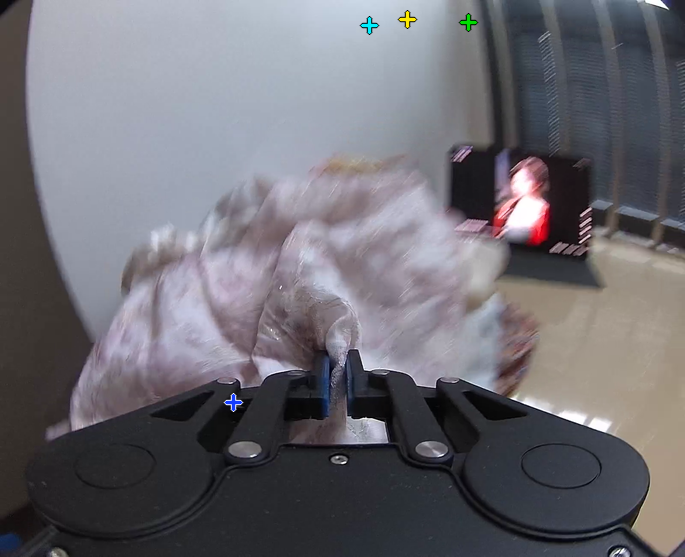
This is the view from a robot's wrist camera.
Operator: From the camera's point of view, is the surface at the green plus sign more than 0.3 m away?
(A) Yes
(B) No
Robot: (A)
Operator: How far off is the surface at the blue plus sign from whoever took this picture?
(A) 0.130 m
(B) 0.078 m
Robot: (B)
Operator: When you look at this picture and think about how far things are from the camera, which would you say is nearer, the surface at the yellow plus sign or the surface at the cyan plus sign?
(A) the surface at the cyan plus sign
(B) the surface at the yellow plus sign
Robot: (A)
